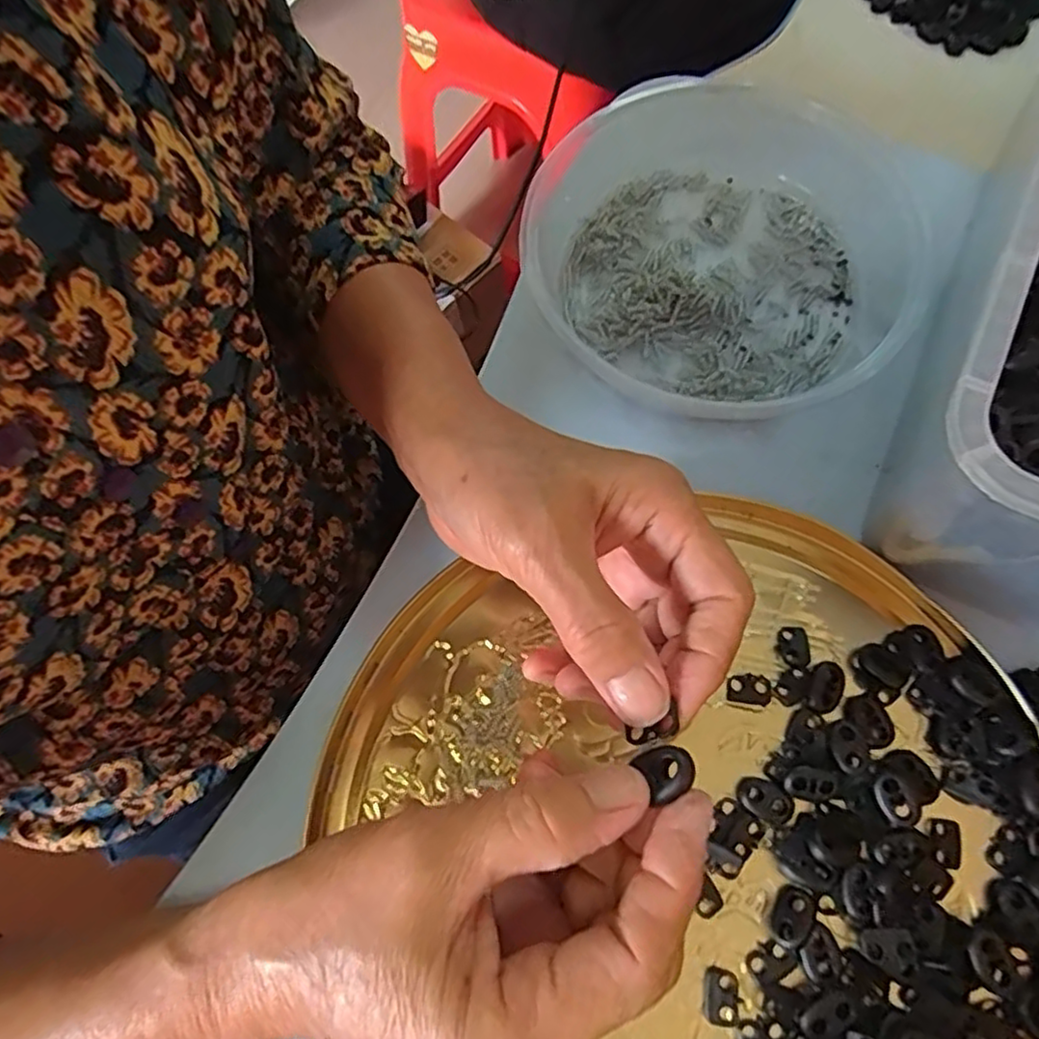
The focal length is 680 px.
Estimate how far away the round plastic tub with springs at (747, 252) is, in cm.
35.3
